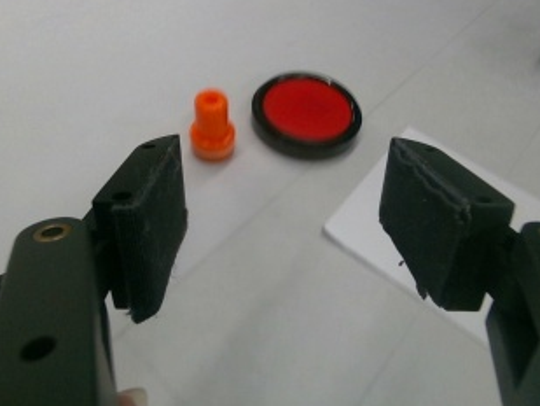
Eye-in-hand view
distance from camera to the stamp at <210, 125>? Use mm. A rough figure will do.
202 millimetres.
For this image, determine the depth of the surface at <243, 121>. Use mm. A rough figure will do.
239 millimetres.
What's the difference between how far the surface at <170, 14> is and how far the surface at <6, 179> is from the camera? Use mm. A rough figure will do.
102 millimetres.
